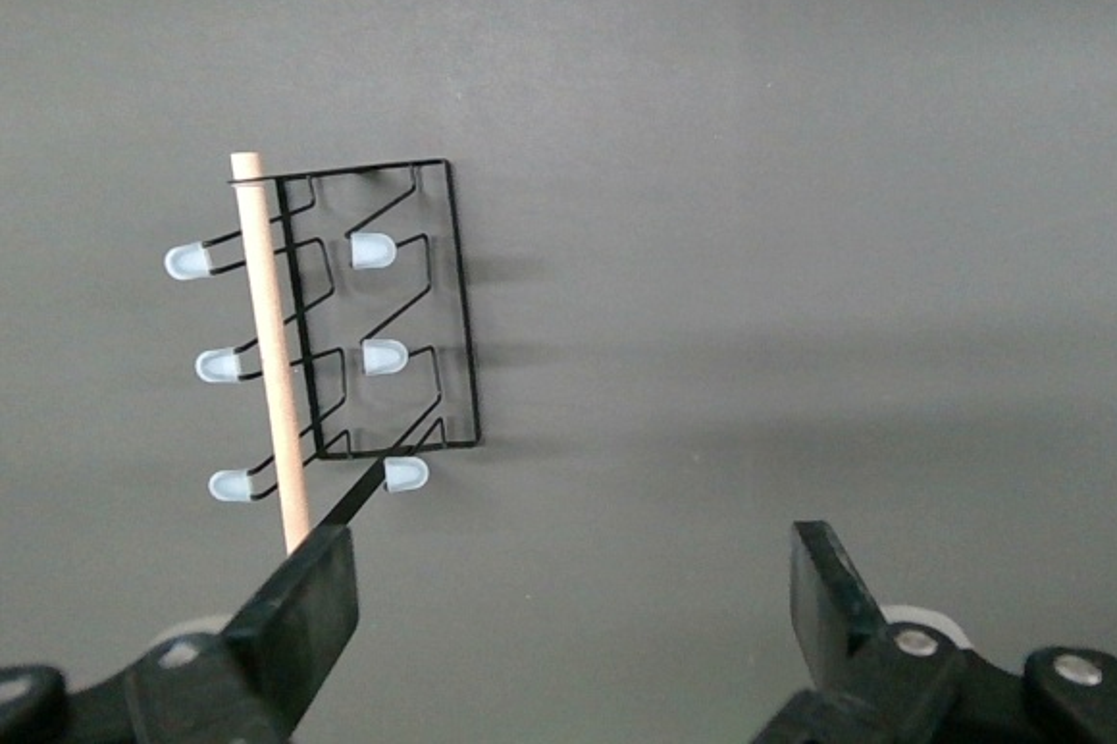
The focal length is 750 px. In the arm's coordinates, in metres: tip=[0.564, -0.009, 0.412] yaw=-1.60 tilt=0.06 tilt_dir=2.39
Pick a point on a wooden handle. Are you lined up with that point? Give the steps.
Wooden handle: at (245, 164)
Where the gripper would land: (630, 299)
Offset right in the picture ~ -0.197 m
Offset up in the picture ~ 0.101 m
Picture right, in the arm's axes = (cos(yaw), sin(yaw)) = (cos(-1.60), sin(-1.60)) = (-0.029, -1.000)
Picture up, in the arm's axes = (-sin(yaw), cos(yaw)) = (1.000, -0.029)
Move = offset right * picture right + offset up * picture up = -0.197 * (-0.029, -1.000) + 0.101 * (1.000, -0.029) = (0.107, 0.194) m
Target = tip + move = (0.564, -0.009) + (0.107, 0.194) = (0.671, 0.185) m
Length of the move = sqrt(0.107**2 + 0.194**2) = 0.222 m
Lined up (within 0.02 m)? 0.222 >= 0.02, so no
